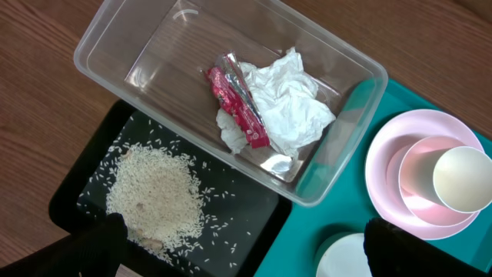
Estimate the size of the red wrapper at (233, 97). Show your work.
Actual size: about 12.6 cm
Opposite edges: (217, 59), (255, 148)
Size in pixels = sqrt((255 - 217)^2 + (148 - 59)^2) = 97 px
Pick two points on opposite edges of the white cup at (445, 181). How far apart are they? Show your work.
Actual size: about 6.5 cm
Opposite edges: (445, 149), (445, 206)
Size in pixels = 206 - 149 = 57 px
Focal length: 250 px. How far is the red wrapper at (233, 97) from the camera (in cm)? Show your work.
Distance = focal length * actual size / size in pixels = 250 * 12.6 / 97 = 32.5 cm
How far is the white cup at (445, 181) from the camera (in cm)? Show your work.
Distance = focal length * actual size / size in pixels = 250 * 6.5 / 57 = 28.5 cm
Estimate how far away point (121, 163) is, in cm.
35.4
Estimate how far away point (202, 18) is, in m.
0.377
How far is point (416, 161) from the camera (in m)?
0.320
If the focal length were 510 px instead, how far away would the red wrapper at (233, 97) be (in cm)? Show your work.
Distance = focal length * actual size / size in pixels = 510 * 12.6 / 97 = 66.2 cm
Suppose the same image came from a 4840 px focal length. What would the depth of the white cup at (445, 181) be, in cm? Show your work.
Distance = focal length * actual size / size in pixels = 4840 * 6.5 / 57 = 551.9 cm
